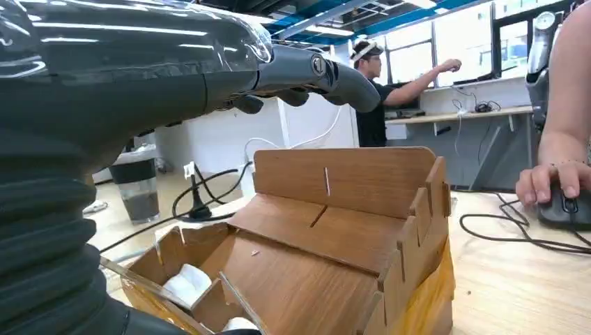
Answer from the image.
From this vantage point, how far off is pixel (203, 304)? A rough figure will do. 19 cm
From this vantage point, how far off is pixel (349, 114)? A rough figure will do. 64 cm
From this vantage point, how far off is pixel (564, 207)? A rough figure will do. 34 cm
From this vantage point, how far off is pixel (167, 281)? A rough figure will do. 27 cm
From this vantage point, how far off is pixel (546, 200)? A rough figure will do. 35 cm
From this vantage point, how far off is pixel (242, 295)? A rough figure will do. 24 cm
